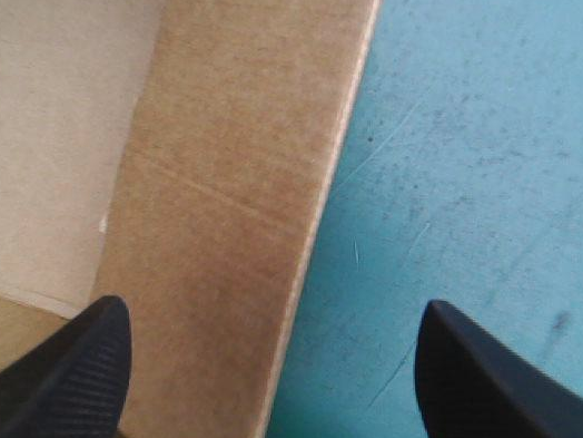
**Question:** how far apart the spot at (96, 264) and the spot at (573, 282)
Give it in centimeters. Tell me briefly.
**Answer:** Somewhere around 22.9 centimeters.

**Question:** How long would a straight line from the spot at (435, 318) to the spot at (422, 182) be? Give it in centimeters. Answer in a sentence.
**Answer:** It comes to 16.5 centimeters.

**Question:** Let me check the distance from the spot at (352, 210) to the spot at (21, 173). Give it in centimeters. Tell me briefly.
**Answer:** About 17.3 centimeters, straight-line.

